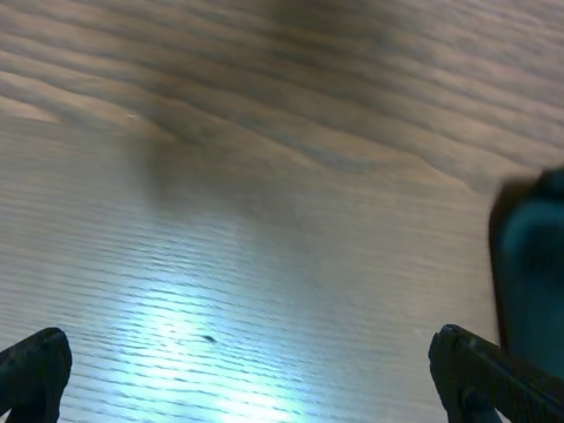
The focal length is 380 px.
(1) depth from camera for the spot at (534, 98)
(Unit: centimeters) Roughly is fine.
Solution: 22 centimeters
(2) How far is the spot at (323, 306) from me, looking through this camera? (Unit: centimeters) Roughly is fine.
Solution: 21 centimeters
(3) Say the depth of the spot at (200, 143). (Unit: centimeters) Roughly is fine.
Solution: 20 centimeters
(4) what is distance of the spot at (416, 321) to the camera
(Unit: centimeters) Roughly is fine.
Solution: 22 centimeters
(5) Quick one: depth of the spot at (329, 349)? (Unit: centimeters) Roughly is fine.
Solution: 21 centimeters
(6) What depth would a depth sensor at the camera report for the spot at (5, 185)? (Unit: centimeters) Roughly is fine.
Solution: 18 centimeters
(7) Estimate the camera's range to the spot at (530, 195). (Unit: centimeters) Roughly is fine.
Solution: 23 centimeters
(8) distance the spot at (530, 195) and the spot at (534, 98)
(Unit: centimeters) Roughly is fine.
Solution: 5 centimeters
